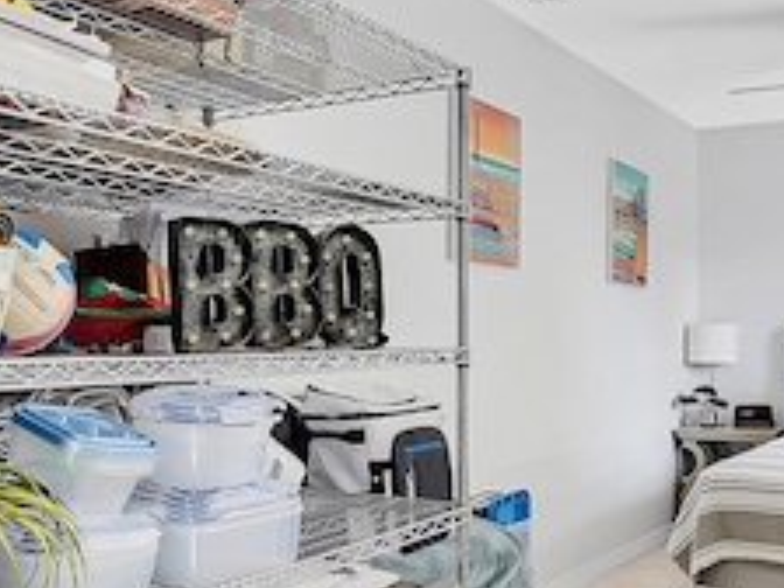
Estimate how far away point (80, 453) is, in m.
1.35
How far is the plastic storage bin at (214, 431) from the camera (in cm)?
156.2
